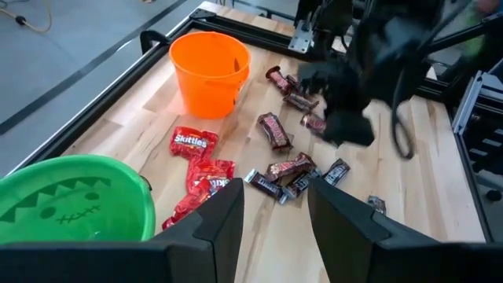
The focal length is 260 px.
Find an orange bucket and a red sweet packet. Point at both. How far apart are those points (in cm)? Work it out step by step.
Orange bucket: pixel (210, 56), depth ≈ 53.4 cm
Red sweet packet: pixel (192, 144), depth ≈ 45.6 cm
Offset in the image plane ≈ 18.6 cm
Depth offset = 53.4 − 45.6 = 7.8 cm
Distance = √(offset in the image plane² + depth offset²) = √(18.6² + 7.8²) = 20.2 cm
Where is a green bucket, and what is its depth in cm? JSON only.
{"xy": [75, 197], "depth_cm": 30.2}
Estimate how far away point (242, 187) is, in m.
0.096
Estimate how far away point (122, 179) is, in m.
0.277
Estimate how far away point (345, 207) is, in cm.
7.6
